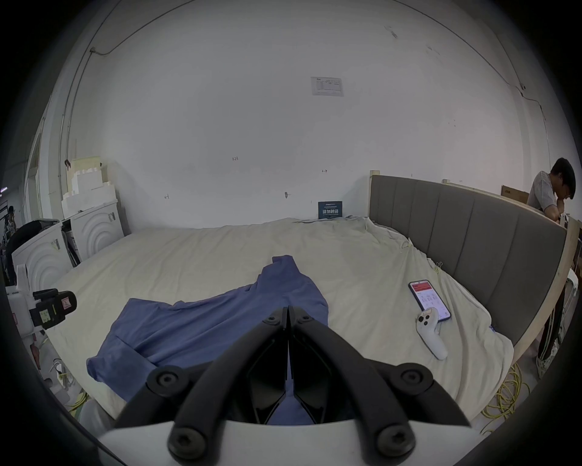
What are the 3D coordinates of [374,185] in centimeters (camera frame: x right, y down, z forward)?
(52.9, -30.4, 99.1)

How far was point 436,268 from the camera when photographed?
43.5cm

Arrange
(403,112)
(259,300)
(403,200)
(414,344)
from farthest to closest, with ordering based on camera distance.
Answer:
(403,112) > (403,200) > (259,300) > (414,344)

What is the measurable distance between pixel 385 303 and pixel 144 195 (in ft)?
5.914

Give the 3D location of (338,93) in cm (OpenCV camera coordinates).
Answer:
(32.9, -97.7, 91.9)

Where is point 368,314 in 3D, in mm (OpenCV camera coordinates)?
(188, 198, 366)

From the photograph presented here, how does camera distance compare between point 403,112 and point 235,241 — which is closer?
point 235,241

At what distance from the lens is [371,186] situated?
1033 millimetres

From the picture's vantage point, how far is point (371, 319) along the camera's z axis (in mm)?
350

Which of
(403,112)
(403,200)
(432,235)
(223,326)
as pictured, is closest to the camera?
(223,326)

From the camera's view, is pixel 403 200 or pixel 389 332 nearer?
pixel 389 332

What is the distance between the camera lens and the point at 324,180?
3.734 feet

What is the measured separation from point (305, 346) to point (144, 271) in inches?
32.40

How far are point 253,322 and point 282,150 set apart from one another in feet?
3.419

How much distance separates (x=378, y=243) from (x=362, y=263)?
0.585 feet

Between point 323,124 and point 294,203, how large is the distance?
59.0 cm

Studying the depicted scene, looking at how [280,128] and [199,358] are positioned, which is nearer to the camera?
[199,358]

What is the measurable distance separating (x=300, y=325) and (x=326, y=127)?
1229 millimetres

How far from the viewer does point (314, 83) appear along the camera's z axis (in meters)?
0.895

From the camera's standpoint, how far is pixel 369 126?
3.273ft

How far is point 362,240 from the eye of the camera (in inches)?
29.18

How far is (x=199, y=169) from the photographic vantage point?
43.12 inches

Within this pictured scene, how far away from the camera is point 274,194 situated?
3.834ft
